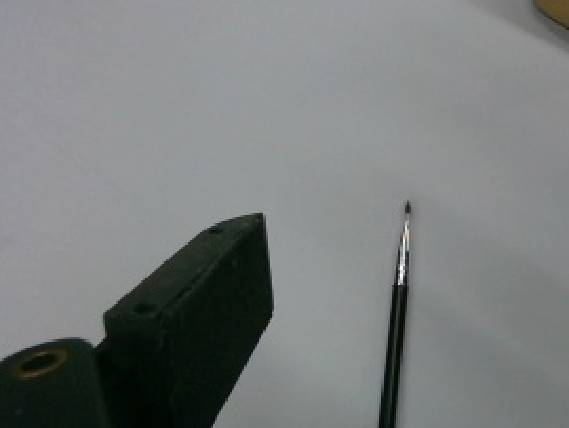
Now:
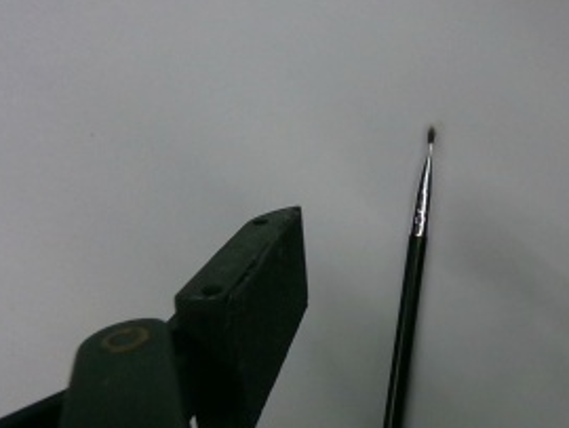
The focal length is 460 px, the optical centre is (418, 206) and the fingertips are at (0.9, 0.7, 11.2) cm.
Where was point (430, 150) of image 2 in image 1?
[407, 219]
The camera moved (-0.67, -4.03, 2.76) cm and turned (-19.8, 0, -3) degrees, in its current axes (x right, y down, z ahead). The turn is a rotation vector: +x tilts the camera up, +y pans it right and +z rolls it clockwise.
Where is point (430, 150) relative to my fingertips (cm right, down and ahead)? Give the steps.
Match in image 1: (407, 219)
Lens distortion: small
Without the rotation = (407, 219) rotated by (19.8, 0, 3) degrees = (410, 54)
Disparity in y = 54 − 150 = -96 px
Pixels from centre = 54 − 206 = -152 px
Depth = (focal length × move down − pixels from centre × move ahead) / disparity = (460 × (-4.03) − (-152) × 2.76) / (-96) = (-1853.8 − (-419.52)) / (-96) = -1434.28 / (-96) = 14.9 cm
Right of the camera = (x − centre x) × depth / focal length = (430 − 418) × 14.9 / 460 = 0.4 cm
Down from the camera = (y − centre y) × depth / focal length = (150 − 206) × 14.9 / 460 = -1.8 cm
From the fingertips = (right, down, depth) − fingertips = (0.4, -1.8, 14.9) − (0.9, 0.7, 11.2) = (-0.5, -2.5, 3.7) cm
Between the fingers? no
